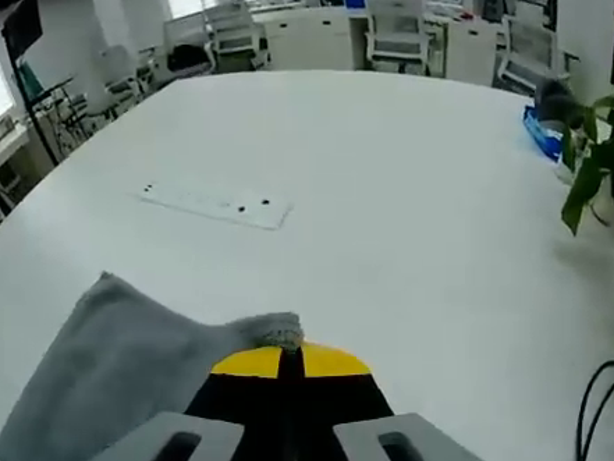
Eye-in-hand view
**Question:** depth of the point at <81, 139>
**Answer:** roughly 243.8 centimetres

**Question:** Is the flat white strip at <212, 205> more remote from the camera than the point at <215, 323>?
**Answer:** yes

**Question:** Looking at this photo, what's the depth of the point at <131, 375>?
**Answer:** roughly 23.9 centimetres

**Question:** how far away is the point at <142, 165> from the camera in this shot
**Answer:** roughly 52.4 centimetres

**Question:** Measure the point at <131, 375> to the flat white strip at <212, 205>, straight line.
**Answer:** roughly 26.0 centimetres

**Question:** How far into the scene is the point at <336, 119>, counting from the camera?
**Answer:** roughly 55.4 centimetres

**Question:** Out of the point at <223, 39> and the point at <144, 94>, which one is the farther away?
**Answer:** the point at <144, 94>

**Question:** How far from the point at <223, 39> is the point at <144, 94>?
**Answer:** roughly 130.8 centimetres

